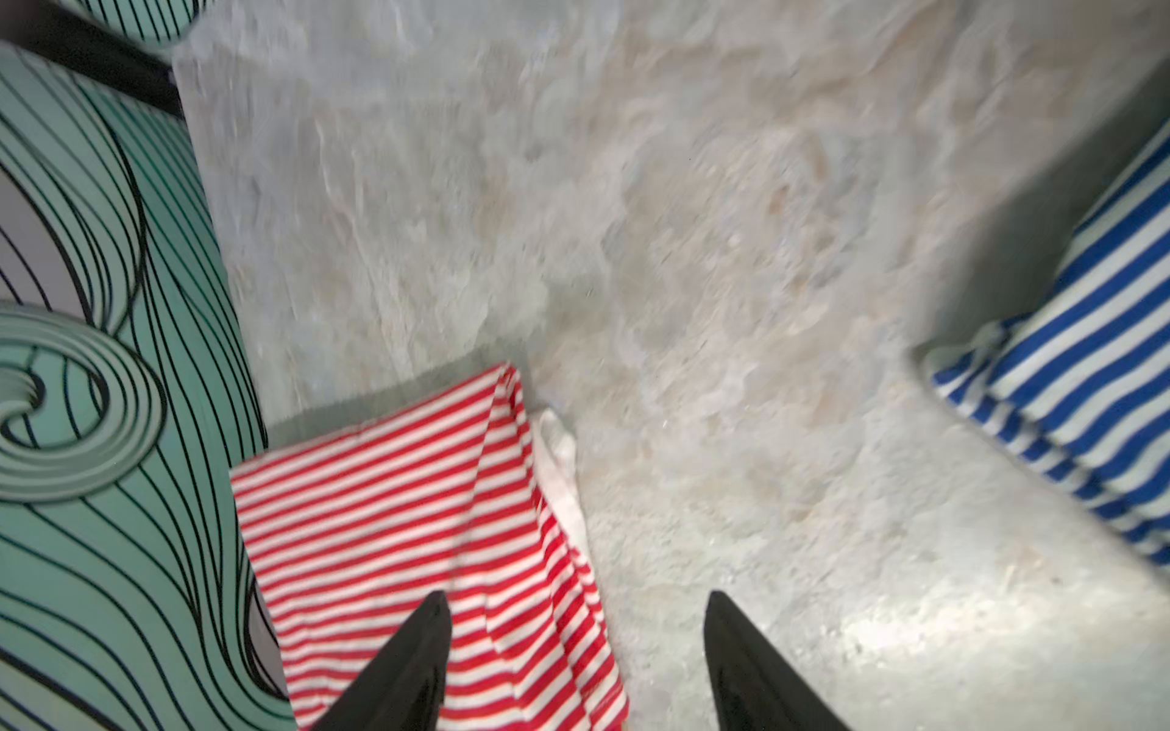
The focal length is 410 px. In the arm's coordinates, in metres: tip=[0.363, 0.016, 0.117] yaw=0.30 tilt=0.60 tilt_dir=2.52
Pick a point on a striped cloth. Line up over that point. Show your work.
Striped cloth: at (400, 508)
Spot straight below the gripper: (662, 489)
Gap right in the image ≈ -0.130 m
Gap up in the image ≈ -0.014 m
Image right, in the arm's axes = (cos(yaw), sin(yaw)) = (cos(0.30), sin(0.30)) = (0.955, 0.296)
Image up, in the arm's axes = (-sin(yaw), cos(yaw)) = (-0.296, 0.955)
Move = gap right · image right + gap up · image up = -0.130 · (0.955, 0.296) + (-0.014) · (-0.296, 0.955) = (-0.120, -0.052) m
Goal = tip + move = (0.363, 0.016) + (-0.120, -0.052) = (0.243, -0.036) m
Distance to move = √((-0.120)² + (-0.052)²) = 0.131 m
Already lined up (within 0.02 m)? 0.131 ≥ 0.02, so no
